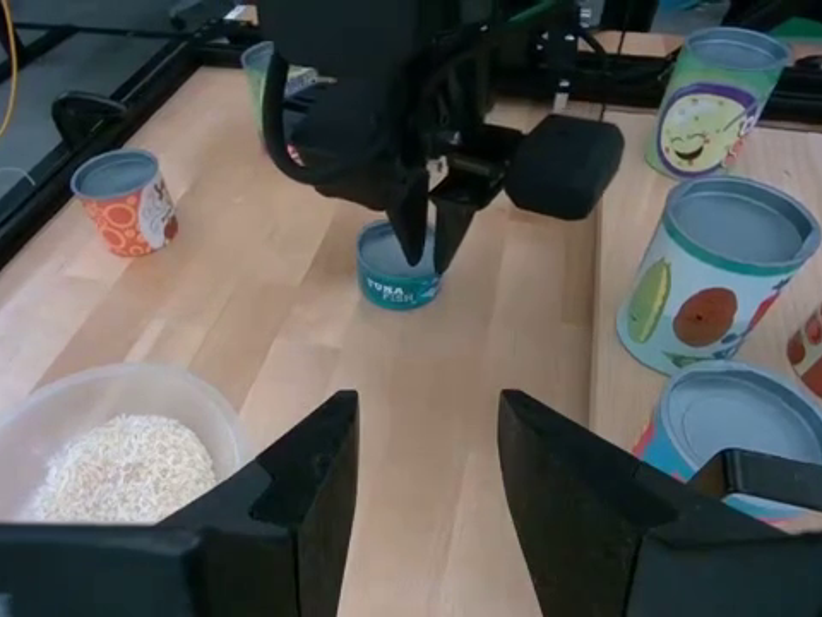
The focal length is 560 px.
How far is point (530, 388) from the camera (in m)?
0.348
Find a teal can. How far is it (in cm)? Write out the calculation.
Pixel: (733, 59)
Edges: (670, 81), (755, 124)
Size in the image = sqrt((755 - 670)^2 + (124 - 81)^2) = 95 px
Physical size ≈ 6.2 cm
Depth = focal length * physical size / size in the image = 560 * 6.2 / 95 = 36.5 cm
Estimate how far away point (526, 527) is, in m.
0.089
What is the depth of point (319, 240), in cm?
44.7
